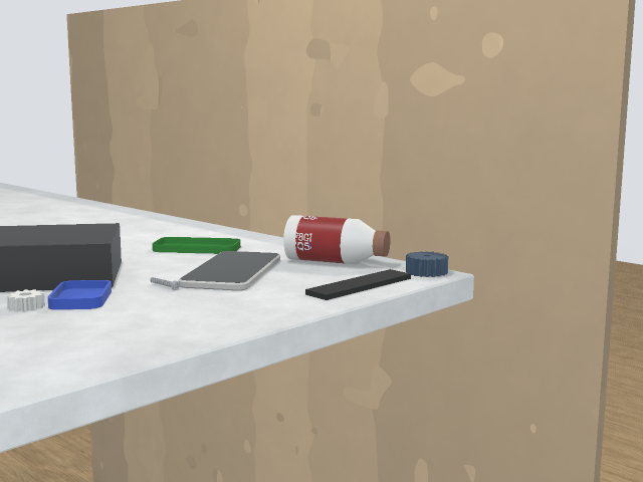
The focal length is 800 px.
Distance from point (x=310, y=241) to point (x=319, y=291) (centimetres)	14.6
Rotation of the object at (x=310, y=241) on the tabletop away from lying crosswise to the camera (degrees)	20
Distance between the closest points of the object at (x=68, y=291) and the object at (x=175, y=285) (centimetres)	4.4
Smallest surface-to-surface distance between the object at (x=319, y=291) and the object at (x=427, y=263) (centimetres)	1.3
